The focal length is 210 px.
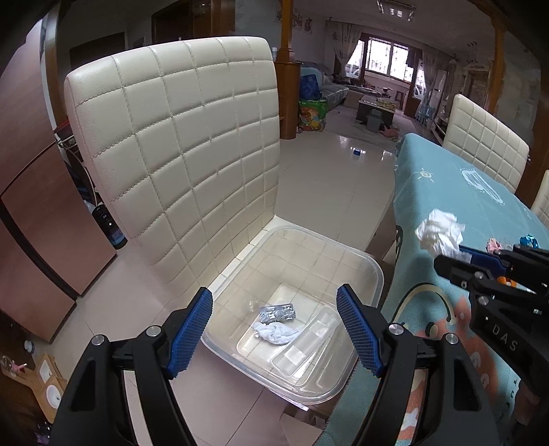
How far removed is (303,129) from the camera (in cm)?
231.9

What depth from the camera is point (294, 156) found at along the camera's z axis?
1855mm

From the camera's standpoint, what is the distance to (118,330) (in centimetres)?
74.6

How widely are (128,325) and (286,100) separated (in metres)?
2.235

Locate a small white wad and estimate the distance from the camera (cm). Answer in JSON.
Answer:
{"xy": [275, 333], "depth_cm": 38.2}

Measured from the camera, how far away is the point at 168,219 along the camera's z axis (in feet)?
0.965

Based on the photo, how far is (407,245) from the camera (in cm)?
22.1

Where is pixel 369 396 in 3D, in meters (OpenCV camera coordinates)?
(0.076, 0.130, 0.117)

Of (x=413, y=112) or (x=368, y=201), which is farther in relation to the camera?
(x=413, y=112)

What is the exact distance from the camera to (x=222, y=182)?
38.0 cm

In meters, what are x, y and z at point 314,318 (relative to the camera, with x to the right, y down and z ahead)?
(0.085, 0.181, 0.416)

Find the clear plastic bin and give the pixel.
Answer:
(371, 271)

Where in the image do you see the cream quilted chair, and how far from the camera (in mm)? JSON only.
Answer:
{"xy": [178, 144], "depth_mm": 264}

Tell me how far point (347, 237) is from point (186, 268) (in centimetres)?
103.7

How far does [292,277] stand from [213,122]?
37.0cm

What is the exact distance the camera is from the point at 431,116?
3.363 metres

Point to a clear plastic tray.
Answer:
[309, 357]

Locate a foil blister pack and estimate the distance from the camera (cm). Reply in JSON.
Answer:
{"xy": [278, 312], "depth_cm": 41.8}

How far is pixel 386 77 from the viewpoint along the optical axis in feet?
12.379

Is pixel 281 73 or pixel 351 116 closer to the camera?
pixel 281 73

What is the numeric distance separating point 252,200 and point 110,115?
14.42 inches
